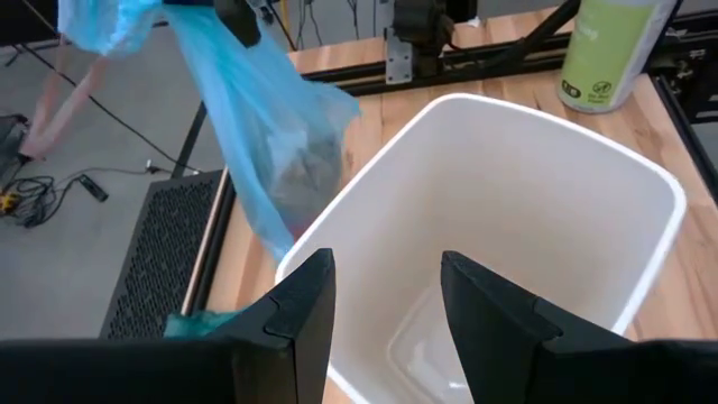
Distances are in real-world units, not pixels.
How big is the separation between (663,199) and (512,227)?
15.9 centimetres

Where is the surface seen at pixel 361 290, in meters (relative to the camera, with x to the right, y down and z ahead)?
(0.000, 0.081, 0.350)

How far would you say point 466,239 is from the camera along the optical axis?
44.8 cm

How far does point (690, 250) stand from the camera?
0.452 meters

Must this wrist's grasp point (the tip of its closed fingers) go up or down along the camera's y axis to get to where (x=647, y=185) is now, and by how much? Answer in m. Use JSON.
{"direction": "up", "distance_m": 0.032}

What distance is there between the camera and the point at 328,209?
257mm

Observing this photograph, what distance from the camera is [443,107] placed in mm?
289

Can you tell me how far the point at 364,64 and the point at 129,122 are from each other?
6.723 ft

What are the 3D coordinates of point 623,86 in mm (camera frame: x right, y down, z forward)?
(391, -178, 539)

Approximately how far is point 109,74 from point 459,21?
2.754m

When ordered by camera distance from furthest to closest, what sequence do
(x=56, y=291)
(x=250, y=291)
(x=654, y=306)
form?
(x=56, y=291), (x=250, y=291), (x=654, y=306)

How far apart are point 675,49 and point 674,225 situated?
0.598m

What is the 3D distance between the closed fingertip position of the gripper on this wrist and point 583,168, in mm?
224

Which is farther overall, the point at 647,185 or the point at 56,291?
the point at 56,291

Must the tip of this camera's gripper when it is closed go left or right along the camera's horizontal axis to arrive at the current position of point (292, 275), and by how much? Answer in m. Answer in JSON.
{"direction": "left", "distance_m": 0.026}

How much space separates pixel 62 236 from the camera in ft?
5.963

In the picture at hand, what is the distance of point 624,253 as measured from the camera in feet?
0.882

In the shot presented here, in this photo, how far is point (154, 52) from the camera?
8.589 ft

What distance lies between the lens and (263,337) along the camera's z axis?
0.188ft

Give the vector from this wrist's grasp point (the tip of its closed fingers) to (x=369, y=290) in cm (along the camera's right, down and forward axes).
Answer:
(-0.3, 6.5, 25.6)

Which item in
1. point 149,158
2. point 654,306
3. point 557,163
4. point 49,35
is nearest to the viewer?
point 557,163

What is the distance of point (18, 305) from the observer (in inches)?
64.59

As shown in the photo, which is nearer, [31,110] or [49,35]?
[31,110]

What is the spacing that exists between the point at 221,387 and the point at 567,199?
31.9 cm

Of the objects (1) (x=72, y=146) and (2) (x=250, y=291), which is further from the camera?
(1) (x=72, y=146)

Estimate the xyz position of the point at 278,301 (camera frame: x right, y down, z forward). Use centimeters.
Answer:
(-1.6, 1.9, 7.1)

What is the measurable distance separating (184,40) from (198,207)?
638 mm
